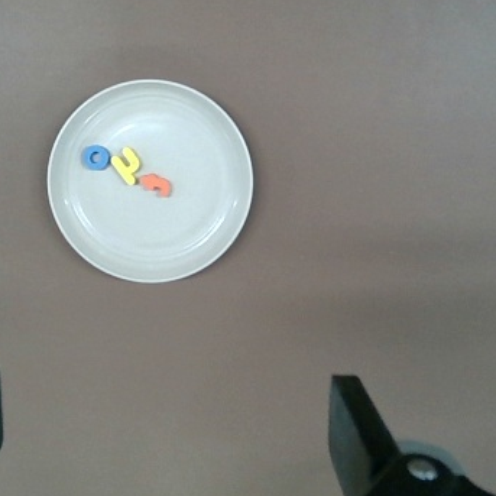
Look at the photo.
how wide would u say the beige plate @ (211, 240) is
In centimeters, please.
approximately 20.1 cm
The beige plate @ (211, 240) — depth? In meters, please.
approximately 0.563 m
